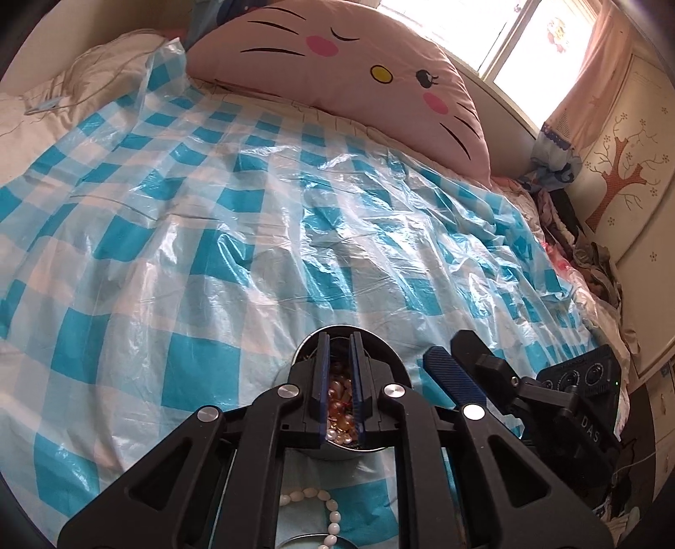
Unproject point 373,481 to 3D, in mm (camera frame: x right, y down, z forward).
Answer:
(29, 158, 152)

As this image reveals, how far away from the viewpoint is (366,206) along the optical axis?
421 millimetres

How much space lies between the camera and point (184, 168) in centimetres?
30.6

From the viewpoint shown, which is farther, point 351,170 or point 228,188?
point 351,170

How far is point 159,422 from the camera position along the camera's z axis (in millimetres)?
119

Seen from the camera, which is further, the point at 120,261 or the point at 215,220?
the point at 215,220

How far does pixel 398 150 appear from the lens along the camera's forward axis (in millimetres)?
650

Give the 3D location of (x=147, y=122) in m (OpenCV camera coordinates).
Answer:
(-0.351, -0.285, 0.328)

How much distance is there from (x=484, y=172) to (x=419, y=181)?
0.42 meters

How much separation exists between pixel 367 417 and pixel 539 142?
58.52 inches

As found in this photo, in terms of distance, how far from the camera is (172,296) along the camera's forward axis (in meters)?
0.18

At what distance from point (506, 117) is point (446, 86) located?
1.710 feet

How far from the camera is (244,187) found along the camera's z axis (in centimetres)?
32.2

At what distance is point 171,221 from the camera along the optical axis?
219 mm

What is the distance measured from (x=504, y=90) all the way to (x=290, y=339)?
1509 mm

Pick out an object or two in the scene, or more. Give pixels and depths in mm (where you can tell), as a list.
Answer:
- round metal tin (382, 350): 203 mm
- blue-checked plastic sheet (210, 253): 216 mm
- pink cat-face pillow (337, 71): 579 mm
- white bead strand (333, 505)

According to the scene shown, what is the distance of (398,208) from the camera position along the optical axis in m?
0.44

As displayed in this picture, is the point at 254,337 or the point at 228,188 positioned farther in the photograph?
the point at 228,188
